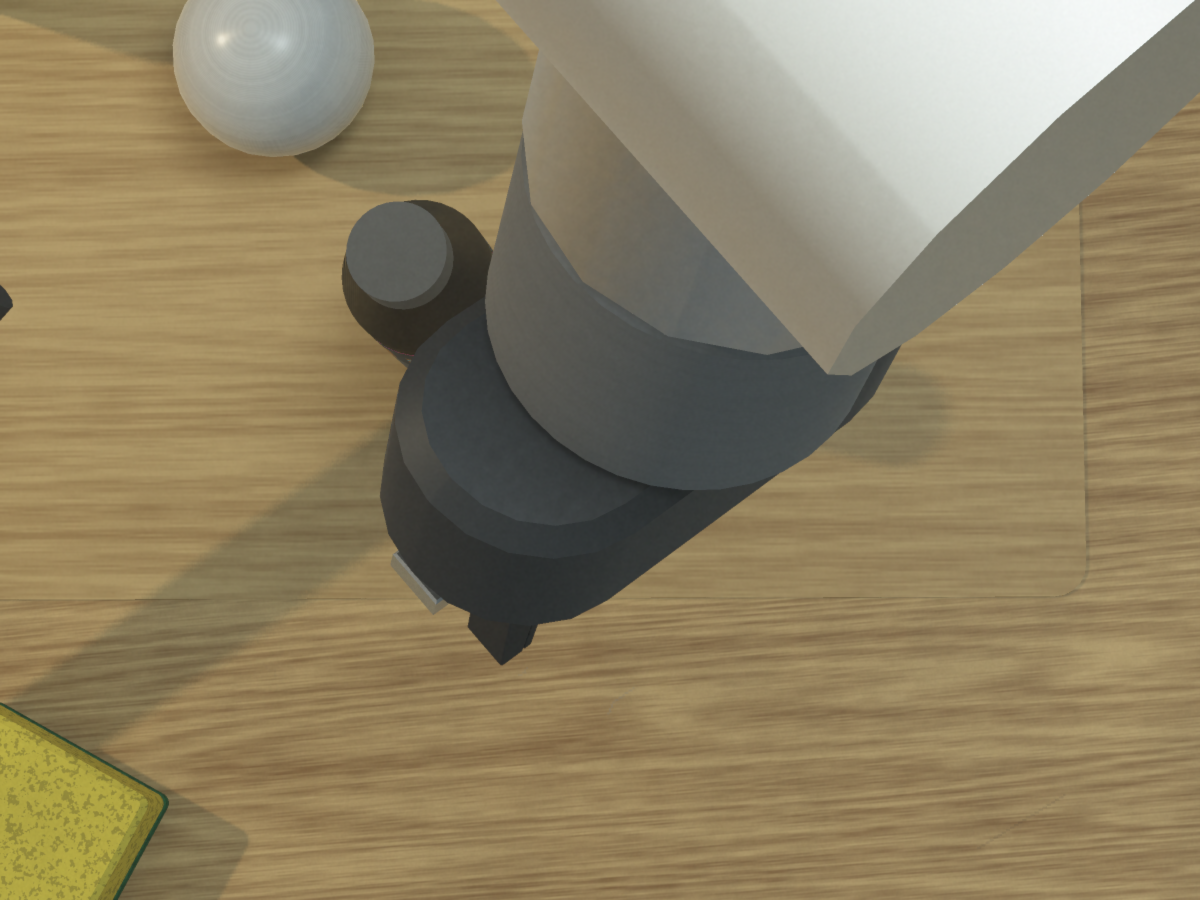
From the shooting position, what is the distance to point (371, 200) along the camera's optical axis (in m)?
0.870

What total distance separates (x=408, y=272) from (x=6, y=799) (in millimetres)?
232

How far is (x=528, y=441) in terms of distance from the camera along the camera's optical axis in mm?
449

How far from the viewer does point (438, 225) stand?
0.745 m

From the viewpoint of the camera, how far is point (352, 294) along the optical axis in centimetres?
77.4

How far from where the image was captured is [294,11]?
815mm

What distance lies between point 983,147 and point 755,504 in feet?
1.770

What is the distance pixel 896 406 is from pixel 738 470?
40.9cm

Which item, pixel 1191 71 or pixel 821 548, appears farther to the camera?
pixel 821 548

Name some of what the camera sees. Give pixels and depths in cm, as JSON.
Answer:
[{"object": "ball", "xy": [273, 70], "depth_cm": 81.3}]

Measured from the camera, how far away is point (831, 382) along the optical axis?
1.390ft

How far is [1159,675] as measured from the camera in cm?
82.7

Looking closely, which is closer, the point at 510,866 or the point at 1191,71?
the point at 1191,71

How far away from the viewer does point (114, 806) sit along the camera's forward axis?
82.5cm

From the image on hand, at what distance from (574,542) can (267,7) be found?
0.414 meters

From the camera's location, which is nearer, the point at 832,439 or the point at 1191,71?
the point at 1191,71

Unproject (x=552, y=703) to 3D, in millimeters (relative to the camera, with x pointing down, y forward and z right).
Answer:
(84, 845, -16)

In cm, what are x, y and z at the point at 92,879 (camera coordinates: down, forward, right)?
(13.9, 82.3, -16.5)
